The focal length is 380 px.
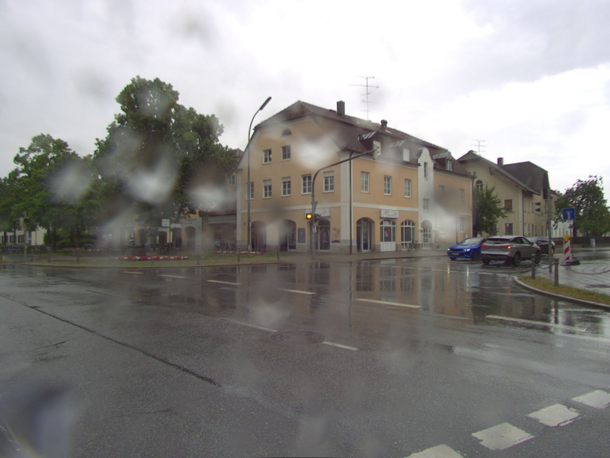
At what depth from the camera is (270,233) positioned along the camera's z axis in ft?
113

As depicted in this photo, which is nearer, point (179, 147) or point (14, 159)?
point (179, 147)

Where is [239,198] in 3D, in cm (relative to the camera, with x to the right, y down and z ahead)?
(-629, -288, 3690)

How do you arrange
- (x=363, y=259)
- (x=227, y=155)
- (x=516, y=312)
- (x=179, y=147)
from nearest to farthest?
1. (x=363, y=259)
2. (x=179, y=147)
3. (x=227, y=155)
4. (x=516, y=312)

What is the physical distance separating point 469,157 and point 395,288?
33281 millimetres

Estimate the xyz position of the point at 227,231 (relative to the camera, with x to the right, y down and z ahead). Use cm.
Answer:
(-873, 24, 4283)

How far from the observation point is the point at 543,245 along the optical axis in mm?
20450

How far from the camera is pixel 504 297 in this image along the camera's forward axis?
64.5ft

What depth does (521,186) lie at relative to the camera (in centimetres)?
5192

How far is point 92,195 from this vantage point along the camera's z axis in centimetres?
4013

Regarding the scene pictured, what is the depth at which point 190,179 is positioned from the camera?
93.7 ft

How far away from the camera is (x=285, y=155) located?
33839 mm

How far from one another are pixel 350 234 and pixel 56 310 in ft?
77.6

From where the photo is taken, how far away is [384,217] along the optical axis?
3229 cm

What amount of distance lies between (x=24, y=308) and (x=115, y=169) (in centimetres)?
2149

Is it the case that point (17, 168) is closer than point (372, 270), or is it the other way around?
point (372, 270)

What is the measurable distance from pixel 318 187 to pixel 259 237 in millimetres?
10233

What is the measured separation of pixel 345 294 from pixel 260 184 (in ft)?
42.3

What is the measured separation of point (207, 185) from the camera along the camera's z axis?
97.6ft

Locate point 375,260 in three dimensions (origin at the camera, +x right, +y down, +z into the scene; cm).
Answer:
(503, 219, 2711)

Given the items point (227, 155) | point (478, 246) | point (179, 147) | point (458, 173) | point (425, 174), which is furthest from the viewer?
point (458, 173)

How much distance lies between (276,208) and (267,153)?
518cm
